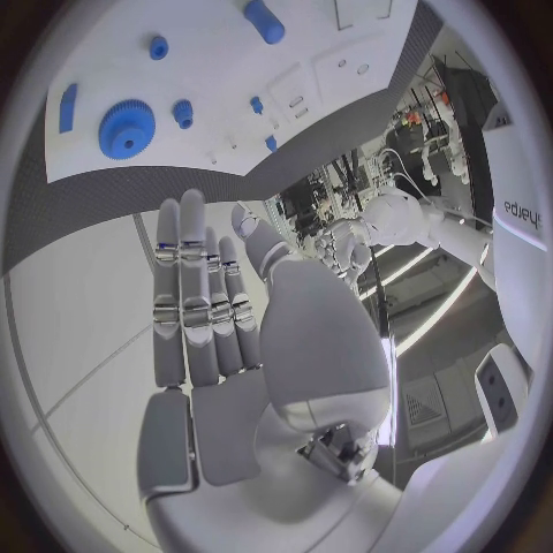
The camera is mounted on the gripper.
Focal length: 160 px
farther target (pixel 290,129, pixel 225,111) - Pixel 290,129.
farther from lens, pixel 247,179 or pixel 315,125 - Pixel 247,179.
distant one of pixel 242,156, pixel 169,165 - Pixel 242,156.
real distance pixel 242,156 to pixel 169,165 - 15.5 cm.
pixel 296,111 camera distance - 21.1 cm.
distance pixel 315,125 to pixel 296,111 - 11.3 cm.
